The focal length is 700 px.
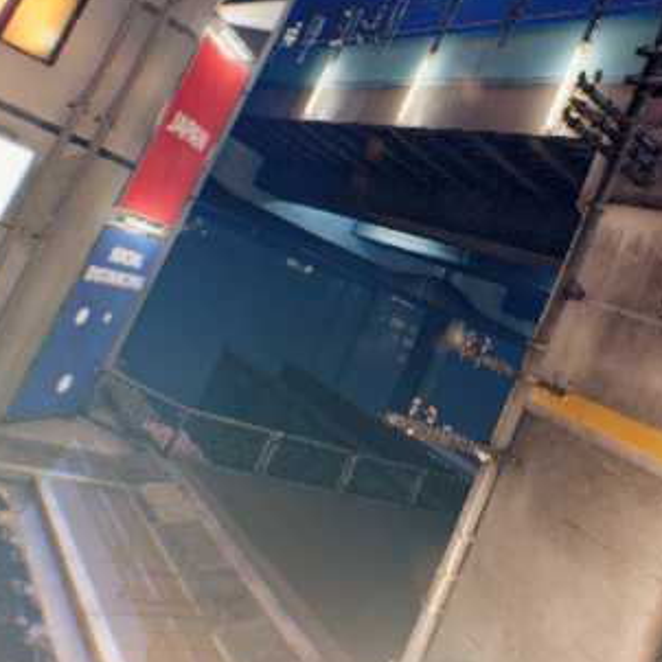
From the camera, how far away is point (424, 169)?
67.3ft

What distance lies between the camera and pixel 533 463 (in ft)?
31.9

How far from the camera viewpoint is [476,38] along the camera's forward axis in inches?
597

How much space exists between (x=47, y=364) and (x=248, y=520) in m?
5.28

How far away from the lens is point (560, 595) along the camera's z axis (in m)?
8.84

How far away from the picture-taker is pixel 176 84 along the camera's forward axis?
50.2 ft

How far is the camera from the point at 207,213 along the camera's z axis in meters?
75.9

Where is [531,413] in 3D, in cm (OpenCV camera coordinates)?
(292, 116, 1001)

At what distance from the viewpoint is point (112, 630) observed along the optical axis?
1033 cm

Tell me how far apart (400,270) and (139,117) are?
22.5 metres

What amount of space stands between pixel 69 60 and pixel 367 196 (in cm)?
1134

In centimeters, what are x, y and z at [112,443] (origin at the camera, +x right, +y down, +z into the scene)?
(-463, 233, 1731)

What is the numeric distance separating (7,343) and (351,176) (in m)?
13.1

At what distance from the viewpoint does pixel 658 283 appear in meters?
8.76

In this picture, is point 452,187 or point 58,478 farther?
point 452,187

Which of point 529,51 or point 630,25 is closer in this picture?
point 630,25

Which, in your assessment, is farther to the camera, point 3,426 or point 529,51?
point 3,426

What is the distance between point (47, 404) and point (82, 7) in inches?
329

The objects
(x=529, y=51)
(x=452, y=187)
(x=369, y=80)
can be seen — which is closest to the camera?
(x=529, y=51)

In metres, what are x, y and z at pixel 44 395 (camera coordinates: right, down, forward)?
(-5.84, 1.19, 16.62)

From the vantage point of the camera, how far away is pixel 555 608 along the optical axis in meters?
8.84

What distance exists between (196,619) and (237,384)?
25.5 m

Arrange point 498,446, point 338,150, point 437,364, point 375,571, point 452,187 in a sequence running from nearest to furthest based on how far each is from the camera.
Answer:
point 498,446 → point 375,571 → point 452,187 → point 338,150 → point 437,364
